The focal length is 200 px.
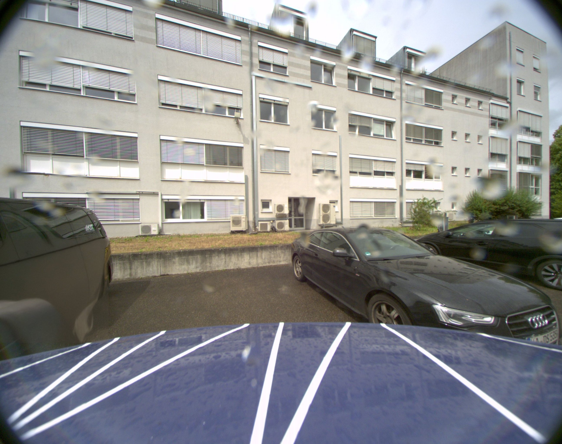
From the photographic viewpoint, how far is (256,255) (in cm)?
621

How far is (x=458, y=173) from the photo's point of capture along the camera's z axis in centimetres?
1713

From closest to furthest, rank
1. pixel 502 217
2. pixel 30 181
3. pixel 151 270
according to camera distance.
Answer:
pixel 151 270 → pixel 30 181 → pixel 502 217

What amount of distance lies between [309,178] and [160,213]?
346 inches

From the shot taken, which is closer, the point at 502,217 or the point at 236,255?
the point at 236,255

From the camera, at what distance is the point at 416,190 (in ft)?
51.9

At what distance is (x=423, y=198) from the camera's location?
52.1 feet

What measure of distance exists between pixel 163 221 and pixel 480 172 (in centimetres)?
2627

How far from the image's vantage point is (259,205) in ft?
38.5

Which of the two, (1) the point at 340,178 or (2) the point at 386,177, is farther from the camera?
(2) the point at 386,177

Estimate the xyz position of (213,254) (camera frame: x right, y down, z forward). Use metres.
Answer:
(-2.02, 0.89, 5.81)

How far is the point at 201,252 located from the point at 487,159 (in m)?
25.7

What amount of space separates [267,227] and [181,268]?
636cm

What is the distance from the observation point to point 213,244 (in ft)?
25.6

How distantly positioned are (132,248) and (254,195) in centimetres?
639

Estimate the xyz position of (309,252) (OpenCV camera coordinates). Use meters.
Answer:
(0.63, 0.63, 4.47)

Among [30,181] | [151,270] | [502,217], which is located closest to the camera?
[151,270]

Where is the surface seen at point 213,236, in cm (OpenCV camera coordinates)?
(-365, 67, 1048)

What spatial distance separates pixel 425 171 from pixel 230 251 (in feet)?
56.3

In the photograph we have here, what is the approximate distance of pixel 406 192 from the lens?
50.2 feet

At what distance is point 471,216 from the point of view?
12794mm

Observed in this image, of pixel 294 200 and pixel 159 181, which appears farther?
pixel 294 200

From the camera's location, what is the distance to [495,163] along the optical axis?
18.8 metres
